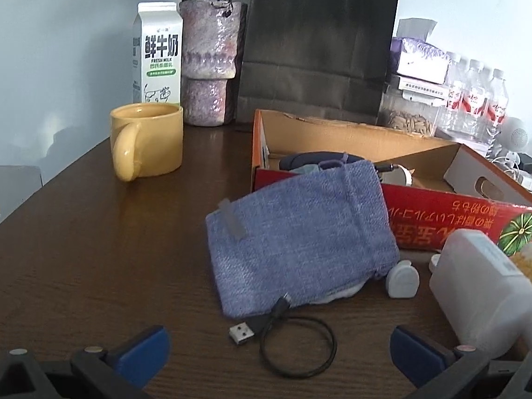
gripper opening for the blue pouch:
10cm
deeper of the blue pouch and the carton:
the carton
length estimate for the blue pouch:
14cm
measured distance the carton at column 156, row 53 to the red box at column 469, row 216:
51cm
